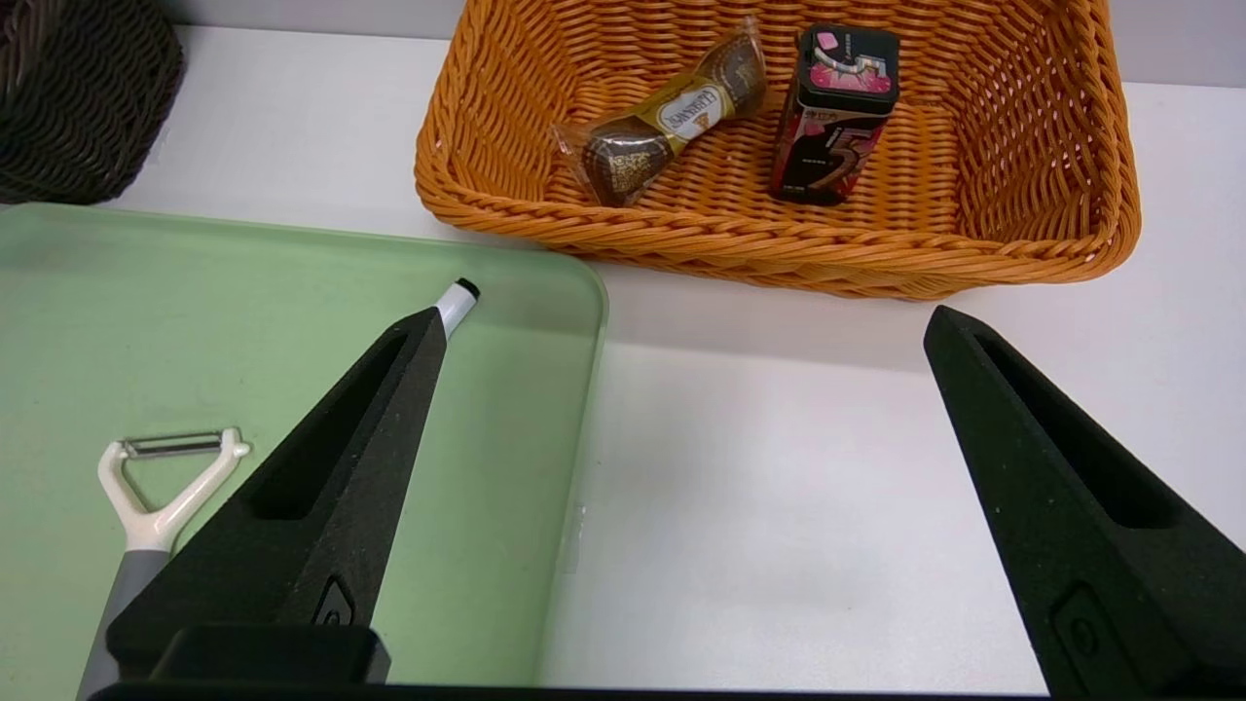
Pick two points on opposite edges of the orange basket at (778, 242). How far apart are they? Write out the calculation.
Real span ≈ 29.8 cm
Edge pixels: (416, 150), (1133, 150)
Span in the image = 1133 - 416 = 717 px
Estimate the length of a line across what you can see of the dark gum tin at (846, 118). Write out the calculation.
Real span ≈ 4.5 cm
Edge pixels: (784, 105), (882, 126)
Span in the image = sqrt((882 - 784)^2 + (126 - 105)^2) = 100 px
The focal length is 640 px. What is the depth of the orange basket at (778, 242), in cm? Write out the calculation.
Distance = focal length * real span / span in the image = 640 * 29.8 / 717 = 26.6 cm
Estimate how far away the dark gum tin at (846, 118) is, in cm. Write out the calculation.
Distance = focal length * real span / span in the image = 640 * 4.5 / 100 = 28.8 cm
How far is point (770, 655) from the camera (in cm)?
27.1
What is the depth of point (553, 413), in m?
0.319
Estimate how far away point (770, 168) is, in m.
0.361
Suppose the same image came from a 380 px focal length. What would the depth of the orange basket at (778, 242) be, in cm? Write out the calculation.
Distance = focal length * real span / span in the image = 380 * 29.8 / 717 = 15.8 cm
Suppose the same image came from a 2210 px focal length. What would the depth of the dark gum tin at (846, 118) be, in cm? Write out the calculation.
Distance = focal length * real span / span in the image = 2210 * 4.5 / 100 = 99.5 cm
